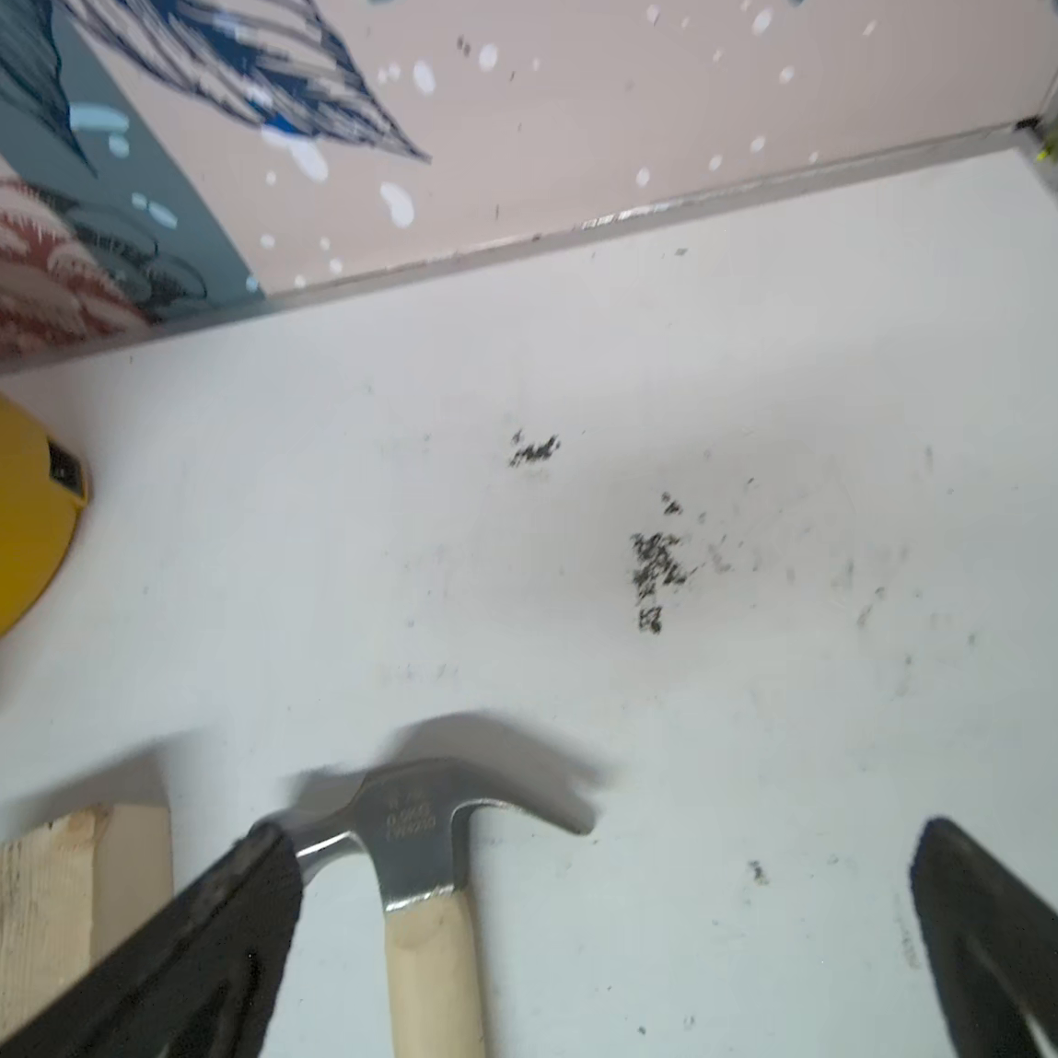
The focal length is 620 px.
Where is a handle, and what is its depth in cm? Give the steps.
Location: (435, 975)
Edges: (389, 982), (477, 973)
Span in the image = √((477 - 389)² + (982 - 973)²) = 88 px
Actual span ≈ 3.2 cm
Depth = focal length × actual span / span in the image = 620 × 3.2 / 88 = 22.5 cm
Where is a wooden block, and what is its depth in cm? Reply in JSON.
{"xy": [72, 883], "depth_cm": 22.9}
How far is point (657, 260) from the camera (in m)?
0.39
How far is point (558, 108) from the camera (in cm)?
38.2
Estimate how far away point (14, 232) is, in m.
0.38
